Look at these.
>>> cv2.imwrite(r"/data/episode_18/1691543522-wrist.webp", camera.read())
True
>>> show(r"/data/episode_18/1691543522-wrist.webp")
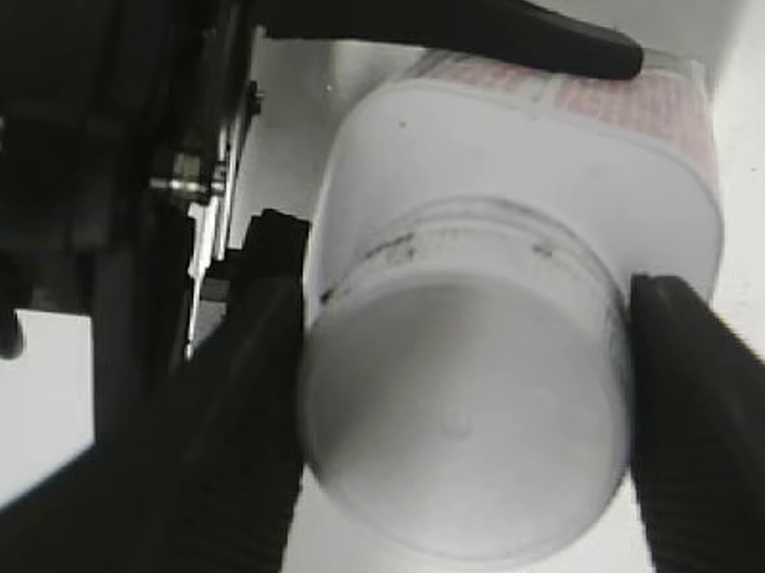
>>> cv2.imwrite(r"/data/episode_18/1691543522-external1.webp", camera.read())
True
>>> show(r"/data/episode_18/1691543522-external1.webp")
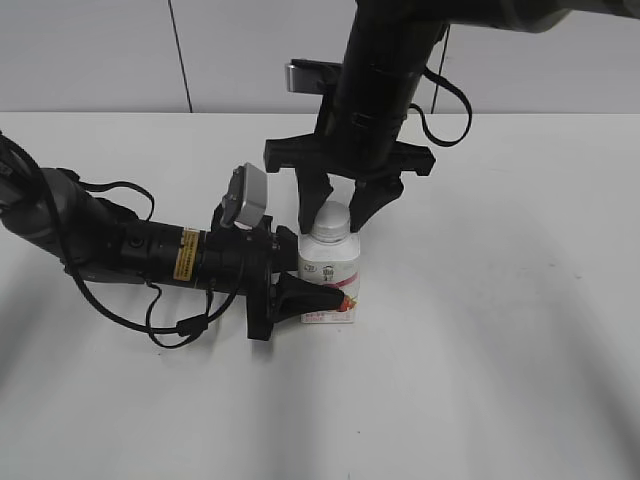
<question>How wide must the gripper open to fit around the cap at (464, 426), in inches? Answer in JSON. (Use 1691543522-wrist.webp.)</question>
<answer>{"estimate_in": 1.5}</answer>
